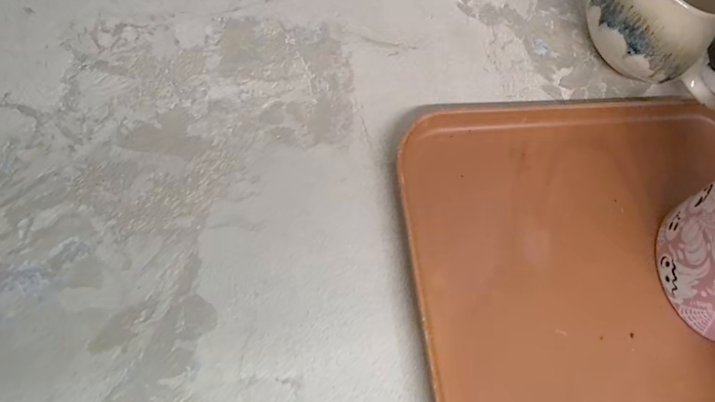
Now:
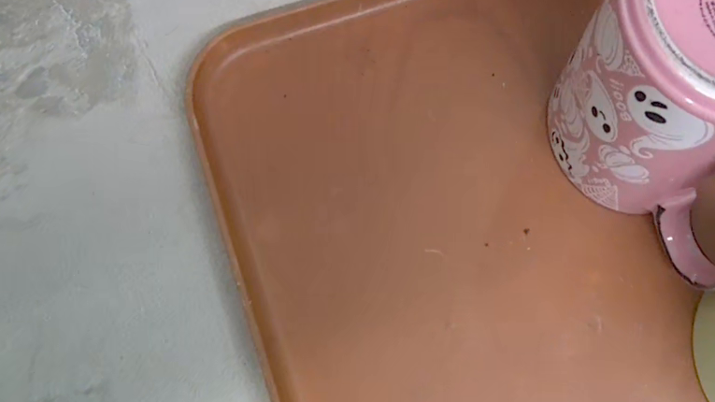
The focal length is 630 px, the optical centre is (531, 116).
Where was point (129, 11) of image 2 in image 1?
[352, 76]
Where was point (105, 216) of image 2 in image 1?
[316, 236]
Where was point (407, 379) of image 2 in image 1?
out of view
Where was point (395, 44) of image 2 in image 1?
[547, 156]
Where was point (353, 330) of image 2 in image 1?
[497, 382]
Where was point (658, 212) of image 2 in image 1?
out of view
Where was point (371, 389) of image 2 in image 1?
out of view
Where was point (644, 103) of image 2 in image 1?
out of view
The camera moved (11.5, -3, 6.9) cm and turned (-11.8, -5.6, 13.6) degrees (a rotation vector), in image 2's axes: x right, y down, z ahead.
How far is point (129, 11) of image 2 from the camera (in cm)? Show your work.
Match in image 1: (352, 76)
Lens distortion: small, but non-square pixels can throw off triangulation
Depth by eye ≈ 30.9 cm
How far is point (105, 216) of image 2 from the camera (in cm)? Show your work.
Match in image 1: (316, 236)
Lens distortion: small, but non-square pixels can throw off triangulation
Depth by eye ≈ 27.3 cm
